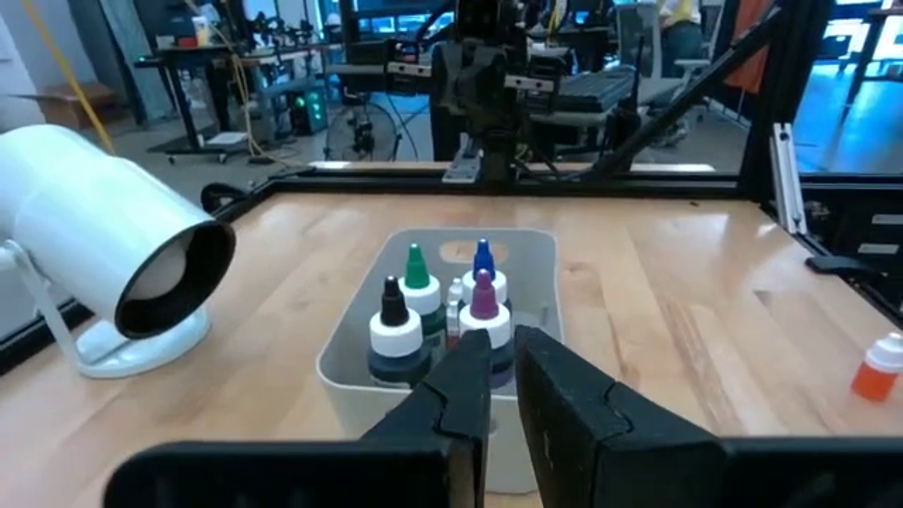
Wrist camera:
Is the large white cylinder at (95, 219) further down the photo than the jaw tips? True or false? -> false
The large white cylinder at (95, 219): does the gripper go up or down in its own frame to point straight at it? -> down
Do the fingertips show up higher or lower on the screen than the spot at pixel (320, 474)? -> higher
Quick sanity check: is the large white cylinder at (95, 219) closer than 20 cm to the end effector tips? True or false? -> false
